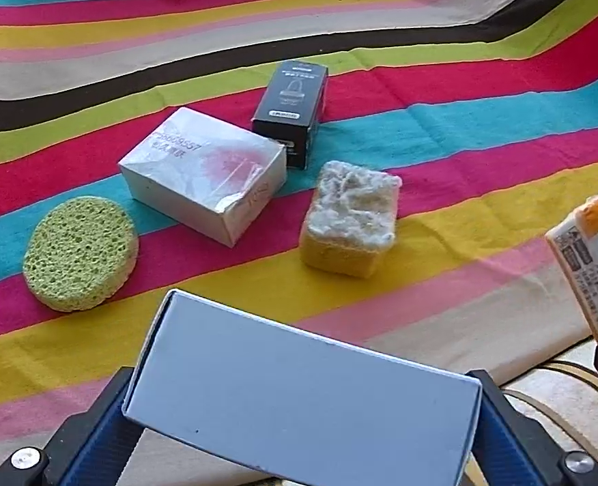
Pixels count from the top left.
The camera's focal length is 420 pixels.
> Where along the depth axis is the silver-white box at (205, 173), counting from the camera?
24.0 cm
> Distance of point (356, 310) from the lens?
22.9 cm
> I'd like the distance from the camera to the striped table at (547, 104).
36.4 cm
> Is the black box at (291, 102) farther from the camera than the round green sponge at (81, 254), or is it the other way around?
the black box
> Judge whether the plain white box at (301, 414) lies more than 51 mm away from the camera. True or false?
true
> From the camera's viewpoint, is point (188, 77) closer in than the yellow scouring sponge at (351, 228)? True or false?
false
